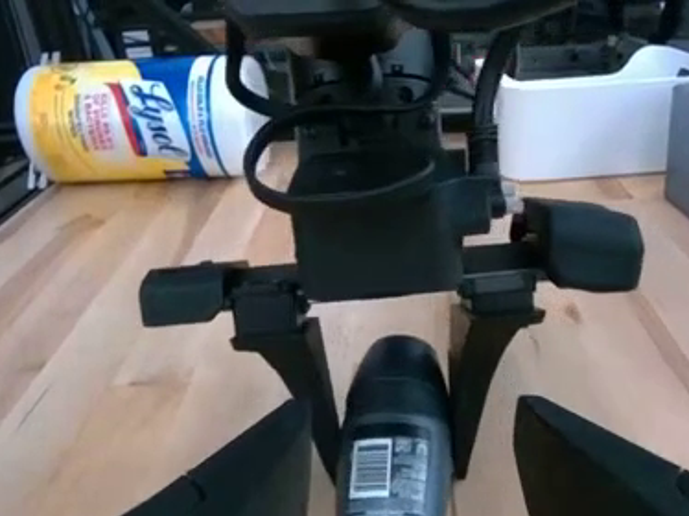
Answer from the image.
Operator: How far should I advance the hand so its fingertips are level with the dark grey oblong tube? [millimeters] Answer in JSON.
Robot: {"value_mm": 92}
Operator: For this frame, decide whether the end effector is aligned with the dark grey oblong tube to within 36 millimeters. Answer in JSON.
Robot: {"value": false}
